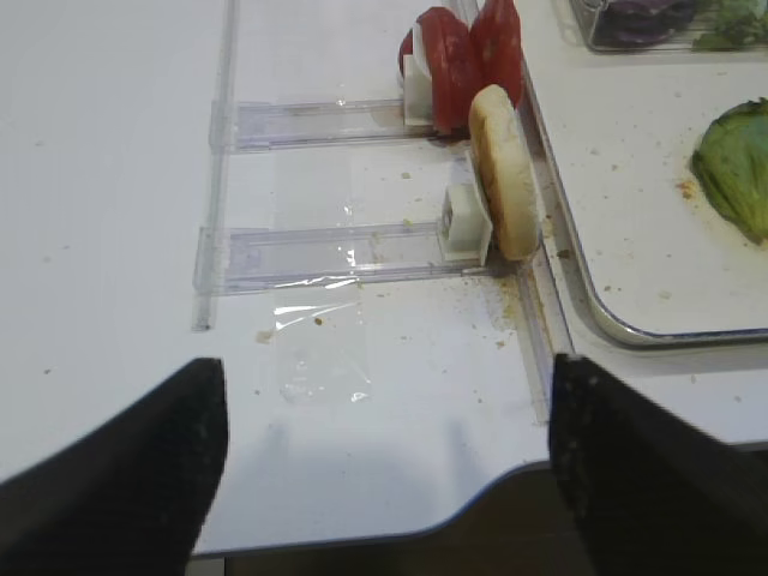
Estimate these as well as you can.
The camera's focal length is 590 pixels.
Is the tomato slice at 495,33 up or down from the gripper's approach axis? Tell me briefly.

Shift up.

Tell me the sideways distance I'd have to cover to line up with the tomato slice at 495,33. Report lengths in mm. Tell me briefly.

Maybe 65 millimetres right.

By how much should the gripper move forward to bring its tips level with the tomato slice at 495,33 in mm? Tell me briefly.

Roughly 265 millimetres ahead of the tips.

